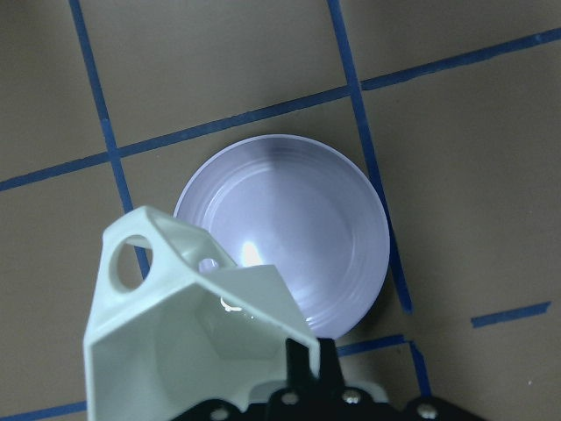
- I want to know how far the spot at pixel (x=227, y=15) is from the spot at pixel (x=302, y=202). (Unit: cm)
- ~18.7 cm
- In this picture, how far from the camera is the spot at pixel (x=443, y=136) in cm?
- ~37.0 cm
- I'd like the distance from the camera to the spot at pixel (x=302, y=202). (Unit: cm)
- ~38.0 cm
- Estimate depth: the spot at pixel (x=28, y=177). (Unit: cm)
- ~40.4 cm
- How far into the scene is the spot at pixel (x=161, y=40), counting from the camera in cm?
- ~38.3 cm
